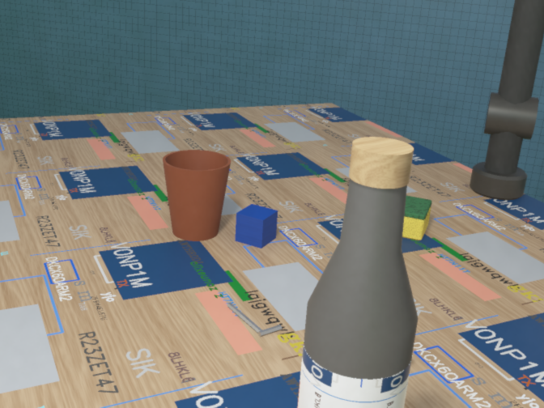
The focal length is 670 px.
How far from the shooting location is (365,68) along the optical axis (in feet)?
9.477

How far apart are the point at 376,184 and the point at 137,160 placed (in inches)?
28.79

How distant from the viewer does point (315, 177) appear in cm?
98.2

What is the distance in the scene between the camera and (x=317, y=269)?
0.708 m

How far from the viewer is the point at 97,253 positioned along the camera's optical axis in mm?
712

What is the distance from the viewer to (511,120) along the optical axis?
2.970 ft

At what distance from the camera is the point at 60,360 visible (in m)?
0.534

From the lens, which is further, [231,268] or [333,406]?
[231,268]

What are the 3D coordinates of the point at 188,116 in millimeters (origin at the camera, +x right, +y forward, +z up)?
(-158, 1266, 166)

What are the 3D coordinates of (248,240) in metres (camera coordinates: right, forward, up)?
(-0.027, 0.753, -0.041)

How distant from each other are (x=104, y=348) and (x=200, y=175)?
0.752 feet

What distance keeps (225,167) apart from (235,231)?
0.252ft

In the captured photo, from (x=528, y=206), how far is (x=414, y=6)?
2.004 metres

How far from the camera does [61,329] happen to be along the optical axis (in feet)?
1.889

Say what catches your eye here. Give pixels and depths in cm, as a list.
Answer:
- block [256, 226]: 74.1 cm
- bottle [364, 292]: 33.4 cm
- hex key [252, 324]: 59.2 cm

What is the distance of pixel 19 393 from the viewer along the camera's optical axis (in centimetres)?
49.5
